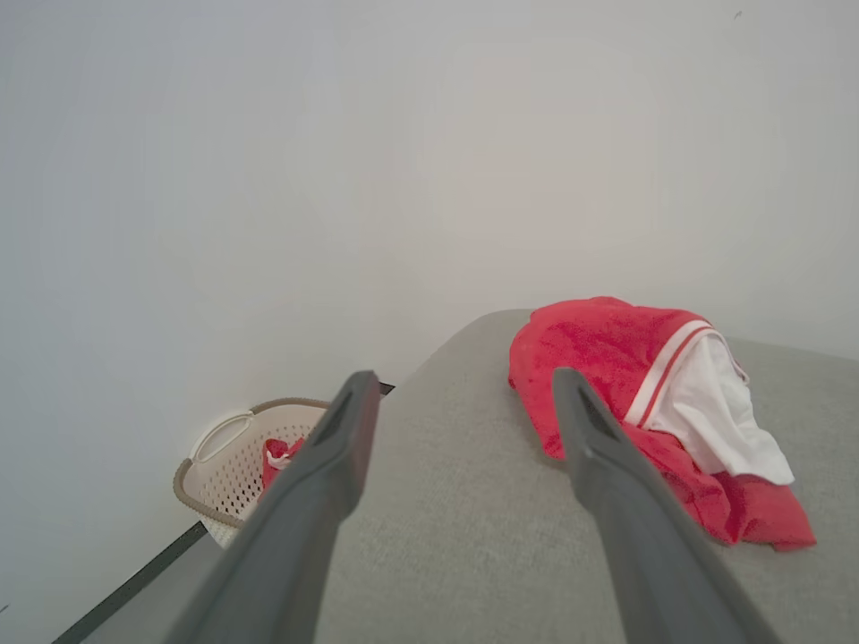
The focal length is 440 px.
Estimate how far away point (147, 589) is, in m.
0.671
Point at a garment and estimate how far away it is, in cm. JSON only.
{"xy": [617, 359], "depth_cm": 33.2}
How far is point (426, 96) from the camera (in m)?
0.664
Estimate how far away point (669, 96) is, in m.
0.546
